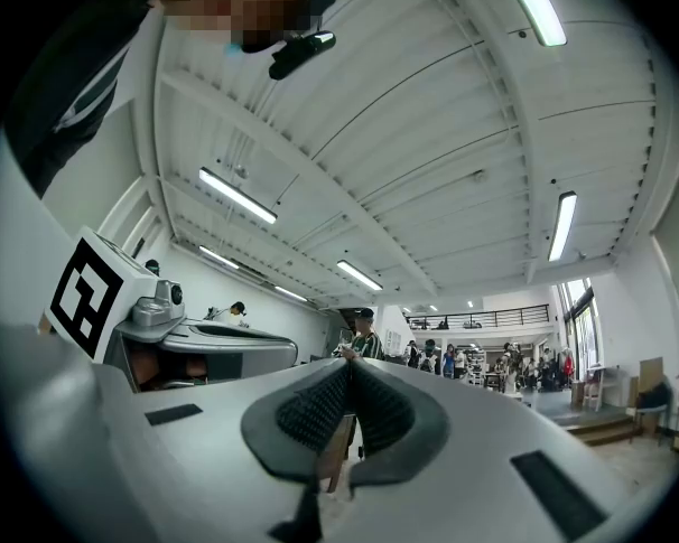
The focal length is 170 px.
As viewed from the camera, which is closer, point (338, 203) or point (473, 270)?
point (338, 203)

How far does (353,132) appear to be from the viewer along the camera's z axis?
1.49 m

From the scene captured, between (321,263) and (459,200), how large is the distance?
3339 mm

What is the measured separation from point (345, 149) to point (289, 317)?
5.93 meters

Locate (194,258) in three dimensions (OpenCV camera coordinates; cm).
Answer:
(-491.1, -45.8, 482.2)

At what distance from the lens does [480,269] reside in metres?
2.89

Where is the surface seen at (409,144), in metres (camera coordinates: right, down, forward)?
(0.713, -1.332, 1.450)

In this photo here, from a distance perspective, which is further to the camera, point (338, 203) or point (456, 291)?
point (456, 291)

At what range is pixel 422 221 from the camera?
7.581 feet

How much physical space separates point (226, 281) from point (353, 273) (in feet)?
15.22

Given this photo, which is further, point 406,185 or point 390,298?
point 390,298

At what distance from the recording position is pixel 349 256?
3735mm

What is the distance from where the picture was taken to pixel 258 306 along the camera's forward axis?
5833 mm

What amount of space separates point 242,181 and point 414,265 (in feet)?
11.27

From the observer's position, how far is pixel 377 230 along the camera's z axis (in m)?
2.55

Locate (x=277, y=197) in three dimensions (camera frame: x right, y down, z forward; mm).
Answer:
(-1030, -1212, 2603)

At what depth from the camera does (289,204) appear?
8.799 feet

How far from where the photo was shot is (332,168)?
6.348 feet

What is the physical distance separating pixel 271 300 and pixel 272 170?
499.2 cm

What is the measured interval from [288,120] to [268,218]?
1441 mm

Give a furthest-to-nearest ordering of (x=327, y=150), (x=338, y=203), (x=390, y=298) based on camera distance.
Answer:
(x=390, y=298), (x=338, y=203), (x=327, y=150)

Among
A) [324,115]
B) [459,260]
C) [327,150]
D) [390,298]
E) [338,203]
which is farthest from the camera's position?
[390,298]

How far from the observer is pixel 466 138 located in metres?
1.17
